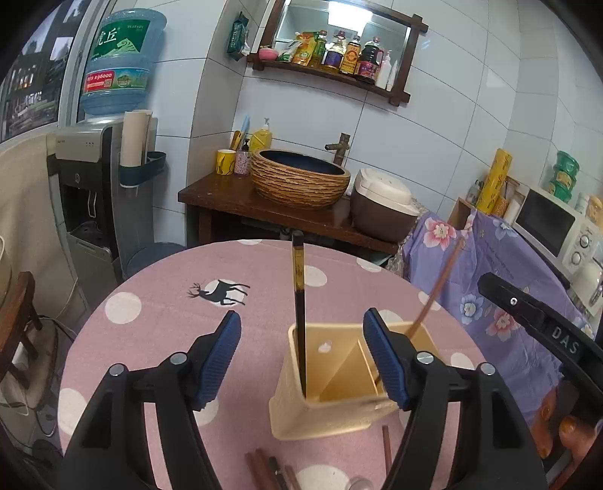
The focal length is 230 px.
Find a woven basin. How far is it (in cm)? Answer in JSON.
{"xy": [300, 181], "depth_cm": 69.8}
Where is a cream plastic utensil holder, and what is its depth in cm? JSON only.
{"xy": [339, 381], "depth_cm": 22.0}
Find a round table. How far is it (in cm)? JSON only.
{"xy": [158, 302], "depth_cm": 32.4}
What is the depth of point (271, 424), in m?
0.22
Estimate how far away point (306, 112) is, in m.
0.94
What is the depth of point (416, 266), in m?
0.73
